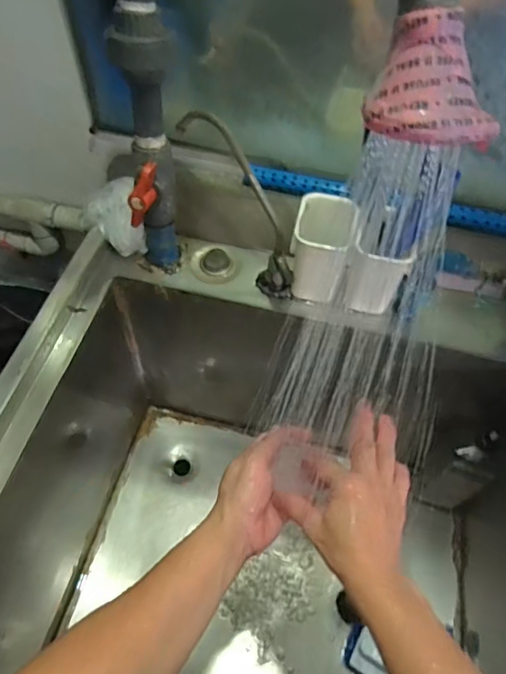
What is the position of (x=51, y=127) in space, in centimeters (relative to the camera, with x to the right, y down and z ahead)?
(-43.5, -45.4, 109.6)

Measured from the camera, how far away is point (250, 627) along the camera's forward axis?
799mm

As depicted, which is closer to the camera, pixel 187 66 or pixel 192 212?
pixel 187 66

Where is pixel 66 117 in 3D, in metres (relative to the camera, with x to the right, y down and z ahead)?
(-0.401, -0.473, 1.093)

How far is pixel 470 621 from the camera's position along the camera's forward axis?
80.5cm

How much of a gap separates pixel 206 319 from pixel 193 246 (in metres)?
0.296

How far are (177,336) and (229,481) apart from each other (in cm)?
53.9

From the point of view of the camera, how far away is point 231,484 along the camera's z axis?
0.456 meters

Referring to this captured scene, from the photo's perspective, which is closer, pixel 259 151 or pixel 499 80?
pixel 499 80

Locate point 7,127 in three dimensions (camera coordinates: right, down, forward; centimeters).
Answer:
(-51.2, -43.7, 106.0)

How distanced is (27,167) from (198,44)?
65.1 cm

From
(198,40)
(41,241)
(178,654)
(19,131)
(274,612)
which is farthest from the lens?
(19,131)

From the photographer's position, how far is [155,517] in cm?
89.9

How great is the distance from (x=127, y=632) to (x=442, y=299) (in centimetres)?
54.6

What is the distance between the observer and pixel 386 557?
410 mm

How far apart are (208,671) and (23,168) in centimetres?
105.1

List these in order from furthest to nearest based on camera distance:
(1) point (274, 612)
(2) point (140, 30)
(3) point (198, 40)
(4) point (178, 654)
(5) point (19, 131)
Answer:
(5) point (19, 131) → (1) point (274, 612) → (3) point (198, 40) → (2) point (140, 30) → (4) point (178, 654)

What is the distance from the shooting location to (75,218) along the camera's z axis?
87.8 cm

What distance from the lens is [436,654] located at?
1.185 ft

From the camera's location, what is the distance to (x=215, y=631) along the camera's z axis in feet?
2.591

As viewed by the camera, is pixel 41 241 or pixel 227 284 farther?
pixel 41 241

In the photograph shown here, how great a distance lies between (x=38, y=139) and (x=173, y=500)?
81.1 centimetres

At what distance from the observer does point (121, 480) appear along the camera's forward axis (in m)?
0.912
